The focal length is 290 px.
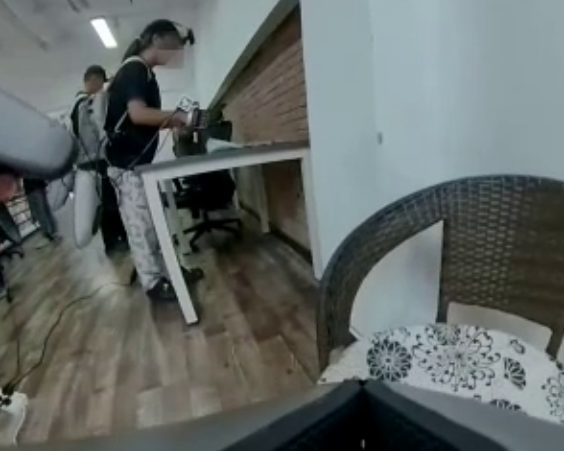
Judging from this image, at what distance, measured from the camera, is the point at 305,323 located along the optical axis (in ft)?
4.04

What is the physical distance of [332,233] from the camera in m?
0.98

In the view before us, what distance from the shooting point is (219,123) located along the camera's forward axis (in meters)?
2.48

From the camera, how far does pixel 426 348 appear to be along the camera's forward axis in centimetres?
43.8

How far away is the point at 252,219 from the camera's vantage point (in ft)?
10.18

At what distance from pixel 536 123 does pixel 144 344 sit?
1.60 m

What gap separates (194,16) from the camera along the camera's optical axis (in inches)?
171.86

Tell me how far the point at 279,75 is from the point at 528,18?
1524 mm

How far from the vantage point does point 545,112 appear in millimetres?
374

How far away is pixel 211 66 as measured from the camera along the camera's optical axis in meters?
3.15

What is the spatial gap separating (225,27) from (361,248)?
2.50 metres

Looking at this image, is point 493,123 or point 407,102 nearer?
point 493,123

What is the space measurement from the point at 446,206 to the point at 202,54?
167.45 inches

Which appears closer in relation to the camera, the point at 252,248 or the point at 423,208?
the point at 423,208

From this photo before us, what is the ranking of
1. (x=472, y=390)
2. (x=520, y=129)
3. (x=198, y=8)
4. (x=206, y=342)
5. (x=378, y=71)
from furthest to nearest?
(x=198, y=8), (x=206, y=342), (x=378, y=71), (x=520, y=129), (x=472, y=390)

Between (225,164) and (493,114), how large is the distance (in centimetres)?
104.8

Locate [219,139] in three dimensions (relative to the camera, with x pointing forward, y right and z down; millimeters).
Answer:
(2494, -545, -730)

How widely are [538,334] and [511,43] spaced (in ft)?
1.93

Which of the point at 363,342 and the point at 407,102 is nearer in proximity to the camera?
the point at 363,342

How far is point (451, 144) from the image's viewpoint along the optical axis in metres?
0.61

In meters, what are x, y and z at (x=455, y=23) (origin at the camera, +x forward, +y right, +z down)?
(0.515, 0.372, -0.484)

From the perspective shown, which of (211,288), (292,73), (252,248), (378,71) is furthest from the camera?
(252,248)

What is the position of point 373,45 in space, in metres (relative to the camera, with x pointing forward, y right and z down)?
(0.565, 0.182, -0.406)
